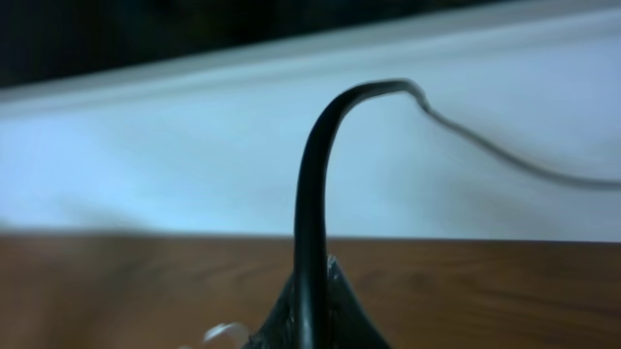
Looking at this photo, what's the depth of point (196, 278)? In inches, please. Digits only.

25.0

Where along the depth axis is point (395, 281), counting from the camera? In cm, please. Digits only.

53.6

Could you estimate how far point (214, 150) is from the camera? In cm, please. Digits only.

50.9

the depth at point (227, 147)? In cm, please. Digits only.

49.8

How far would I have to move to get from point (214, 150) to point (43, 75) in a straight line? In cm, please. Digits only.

35.0

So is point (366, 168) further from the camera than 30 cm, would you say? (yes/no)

Yes.

